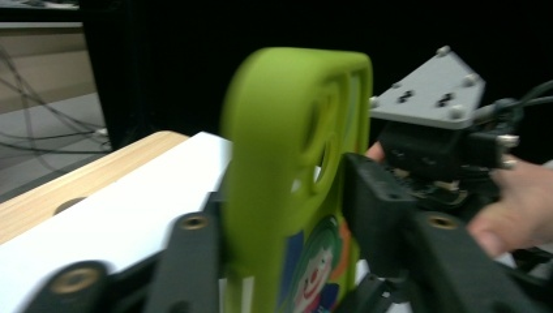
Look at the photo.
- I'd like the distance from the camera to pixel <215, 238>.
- 65mm
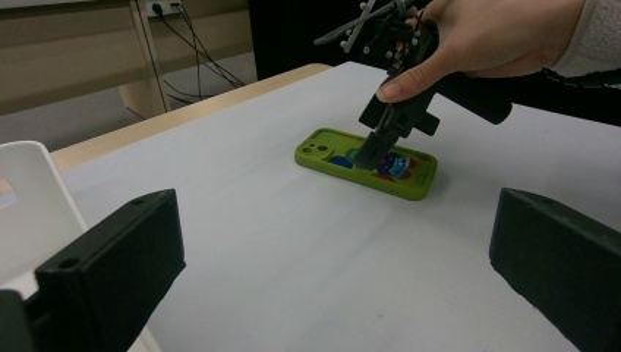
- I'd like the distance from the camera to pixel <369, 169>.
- 305mm
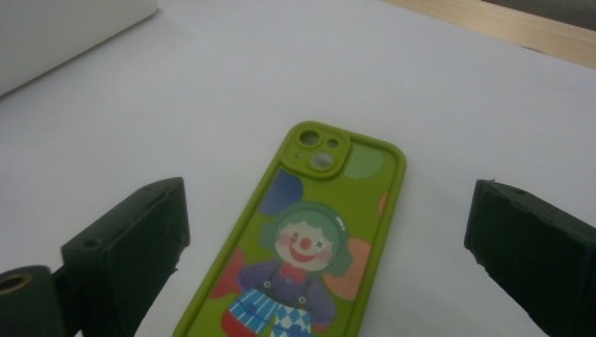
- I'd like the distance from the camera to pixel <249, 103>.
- 230mm
